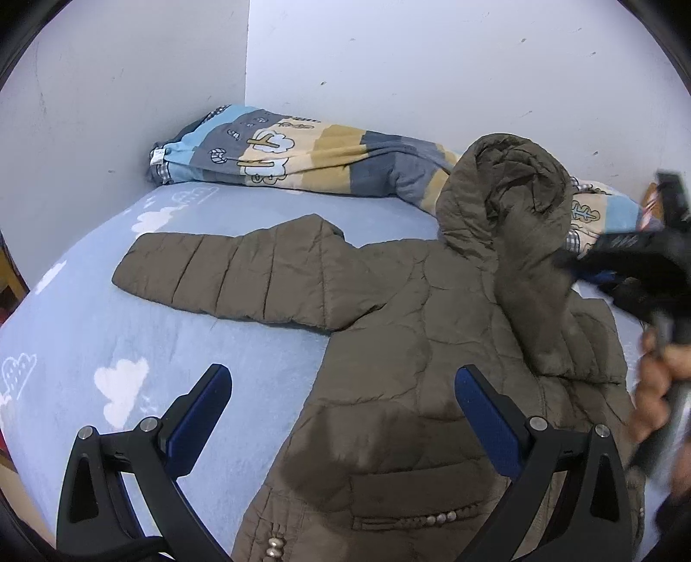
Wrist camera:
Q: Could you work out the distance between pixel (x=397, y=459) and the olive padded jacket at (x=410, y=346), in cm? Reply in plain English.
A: Roughly 12.1 cm.
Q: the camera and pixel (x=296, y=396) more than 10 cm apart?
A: Yep
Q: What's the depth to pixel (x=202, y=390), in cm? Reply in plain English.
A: I'd say 8.1 cm.
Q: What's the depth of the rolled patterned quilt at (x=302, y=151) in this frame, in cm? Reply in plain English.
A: Maybe 57.1 cm.
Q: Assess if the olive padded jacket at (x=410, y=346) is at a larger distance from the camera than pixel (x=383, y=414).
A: Yep
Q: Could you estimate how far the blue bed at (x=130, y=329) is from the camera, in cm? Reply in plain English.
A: Looks like 27.4 cm.
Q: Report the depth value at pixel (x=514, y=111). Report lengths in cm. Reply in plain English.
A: I'd estimate 66.1 cm.
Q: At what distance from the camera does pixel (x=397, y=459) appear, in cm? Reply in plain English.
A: 18.2 cm from the camera.
